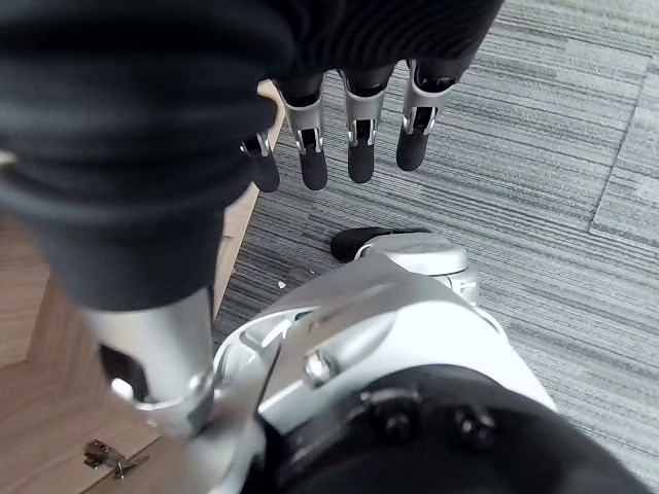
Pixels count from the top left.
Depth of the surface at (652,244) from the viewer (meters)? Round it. 0.50m
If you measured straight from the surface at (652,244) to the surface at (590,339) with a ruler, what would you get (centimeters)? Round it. 18cm
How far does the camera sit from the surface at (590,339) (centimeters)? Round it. 51cm
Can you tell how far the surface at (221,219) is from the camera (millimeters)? 60mm
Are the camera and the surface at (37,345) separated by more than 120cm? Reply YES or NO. NO
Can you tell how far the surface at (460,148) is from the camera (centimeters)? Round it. 57cm
